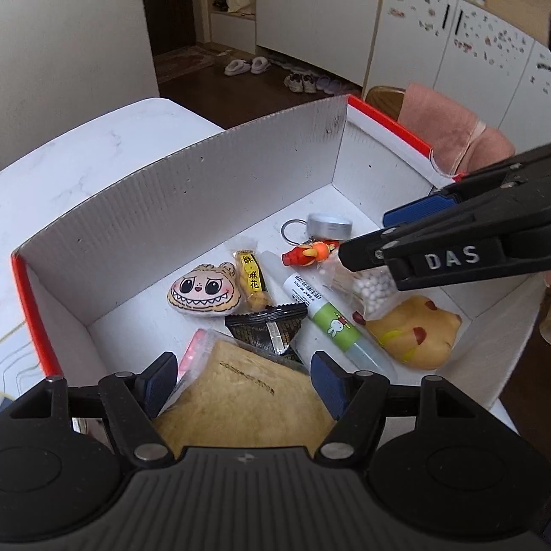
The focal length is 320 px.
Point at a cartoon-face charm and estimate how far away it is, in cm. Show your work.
Location: (209, 289)
Endpoints: (168, 293), (238, 287)
Apparent span = sqrt((238 - 168)**2 + (293 - 287)**2) = 70 px
Actual span ~ 4.9 cm
Depth = focal length * actual span / apparent span = 320 * 4.9 / 70 = 22.4 cm
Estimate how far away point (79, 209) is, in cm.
16.0
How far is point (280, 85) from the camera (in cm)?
186.7
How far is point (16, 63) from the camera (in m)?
0.614
